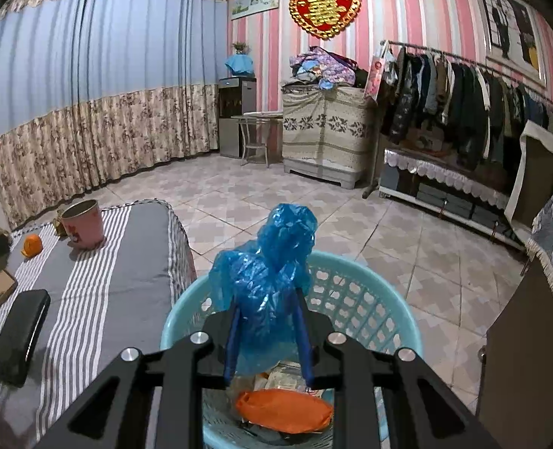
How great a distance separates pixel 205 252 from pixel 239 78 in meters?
2.21

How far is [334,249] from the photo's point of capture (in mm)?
1177

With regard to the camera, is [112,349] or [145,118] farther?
[145,118]

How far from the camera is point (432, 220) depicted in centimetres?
153.0

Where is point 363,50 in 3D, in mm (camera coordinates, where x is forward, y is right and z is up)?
(1677, 865, 1701)

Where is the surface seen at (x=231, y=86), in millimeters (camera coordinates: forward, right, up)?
(2408, -521, 1668)

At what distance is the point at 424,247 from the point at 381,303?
1.23 metres

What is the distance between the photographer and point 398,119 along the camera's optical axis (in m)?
1.38

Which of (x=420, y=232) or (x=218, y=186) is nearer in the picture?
(x=420, y=232)

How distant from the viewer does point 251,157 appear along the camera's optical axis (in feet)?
8.81

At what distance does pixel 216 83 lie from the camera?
2584 millimetres

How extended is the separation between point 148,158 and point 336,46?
2.41 metres

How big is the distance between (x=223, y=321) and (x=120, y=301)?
0.23 m

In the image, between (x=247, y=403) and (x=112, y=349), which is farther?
(x=247, y=403)

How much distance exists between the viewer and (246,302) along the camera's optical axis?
9.8cm

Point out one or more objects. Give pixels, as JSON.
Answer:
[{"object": "loaded clothes rack", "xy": [455, 87]}]

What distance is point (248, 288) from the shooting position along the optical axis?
10.2cm

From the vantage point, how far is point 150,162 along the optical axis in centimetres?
238.9
